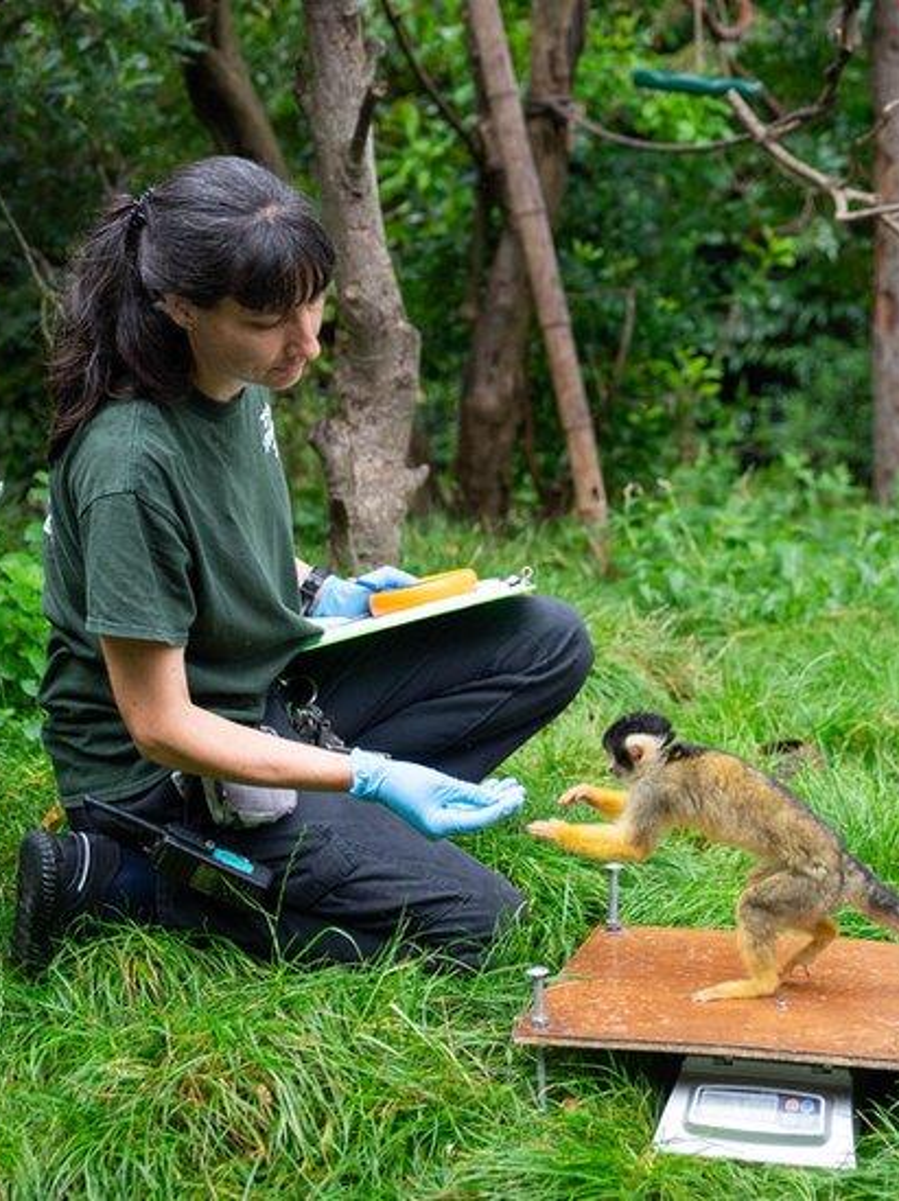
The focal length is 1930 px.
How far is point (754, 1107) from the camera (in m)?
3.252
